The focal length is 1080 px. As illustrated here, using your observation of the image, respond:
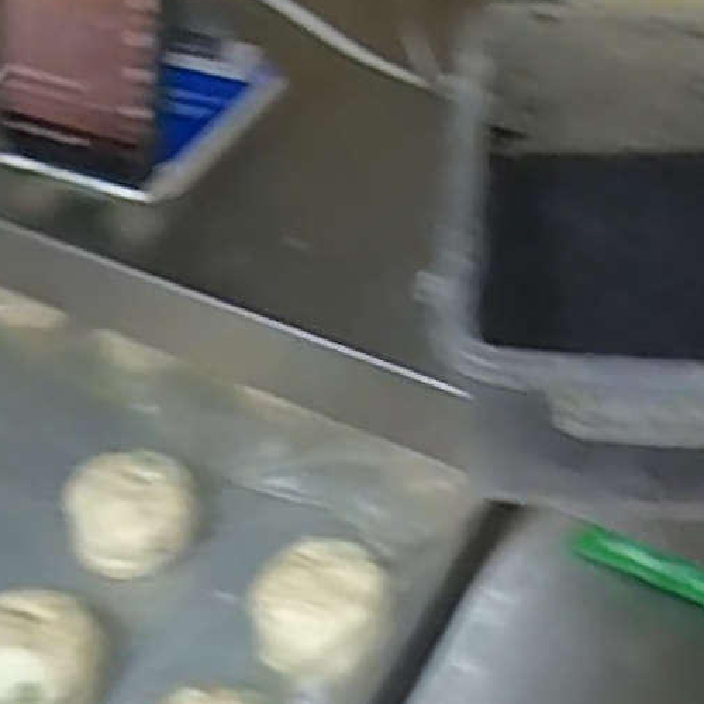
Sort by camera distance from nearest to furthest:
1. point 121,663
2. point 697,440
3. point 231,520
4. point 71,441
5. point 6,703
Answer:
point 697,440, point 6,703, point 121,663, point 231,520, point 71,441

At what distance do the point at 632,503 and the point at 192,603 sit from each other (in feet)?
1.28

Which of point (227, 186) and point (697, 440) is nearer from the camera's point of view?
point (697, 440)

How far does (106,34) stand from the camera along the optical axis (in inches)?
16.18

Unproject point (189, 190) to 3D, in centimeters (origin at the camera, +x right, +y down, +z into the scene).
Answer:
(-6.7, -6.7, 45.0)

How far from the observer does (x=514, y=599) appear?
0.73m

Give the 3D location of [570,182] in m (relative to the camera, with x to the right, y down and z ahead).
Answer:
(0.088, -0.068, 0.431)

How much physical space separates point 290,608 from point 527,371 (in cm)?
35.7

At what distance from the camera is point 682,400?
0.886 feet

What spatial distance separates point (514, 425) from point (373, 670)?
297 millimetres

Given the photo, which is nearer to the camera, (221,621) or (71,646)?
(71,646)

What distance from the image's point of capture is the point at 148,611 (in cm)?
64.7

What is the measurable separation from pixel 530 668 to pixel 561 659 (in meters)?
0.02

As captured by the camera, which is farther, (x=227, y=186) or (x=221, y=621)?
(x=221, y=621)

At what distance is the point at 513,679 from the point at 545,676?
0.071 feet

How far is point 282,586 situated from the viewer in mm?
605

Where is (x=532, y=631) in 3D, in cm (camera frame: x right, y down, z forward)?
(12.2, 18.8, 72.4)

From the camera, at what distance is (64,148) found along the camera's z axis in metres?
0.44

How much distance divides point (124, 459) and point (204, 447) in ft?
0.18

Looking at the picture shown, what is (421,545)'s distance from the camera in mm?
595

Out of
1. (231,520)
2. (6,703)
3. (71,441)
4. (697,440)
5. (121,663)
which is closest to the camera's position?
(697,440)

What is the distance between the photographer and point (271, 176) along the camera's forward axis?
457 mm

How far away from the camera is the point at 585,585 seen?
723 millimetres
